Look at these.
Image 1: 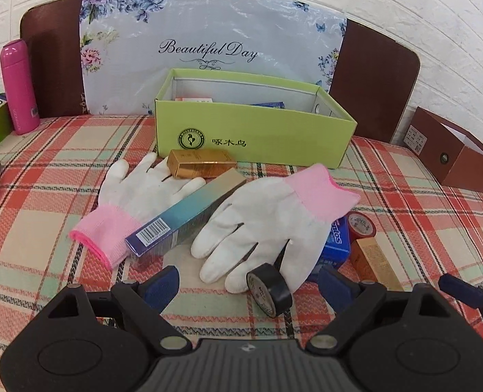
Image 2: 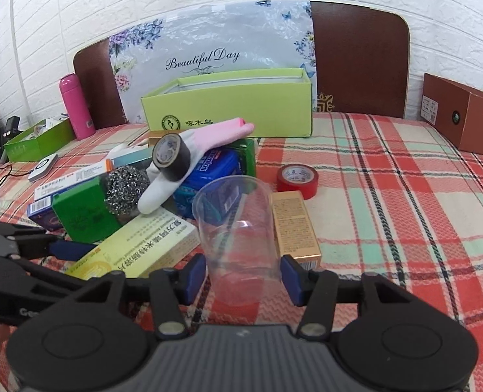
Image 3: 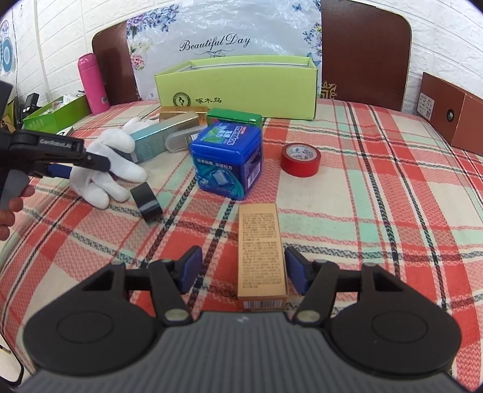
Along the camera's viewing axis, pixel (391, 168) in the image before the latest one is 11.1 in out.
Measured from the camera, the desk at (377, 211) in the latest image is 7.8 in away.
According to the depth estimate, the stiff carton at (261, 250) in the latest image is 5.1 in from the camera.
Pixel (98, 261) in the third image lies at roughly 6.6 in from the camera.
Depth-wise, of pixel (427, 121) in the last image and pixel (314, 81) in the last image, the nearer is pixel (314, 81) in the last image.
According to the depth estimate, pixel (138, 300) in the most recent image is 5.3 in from the camera.
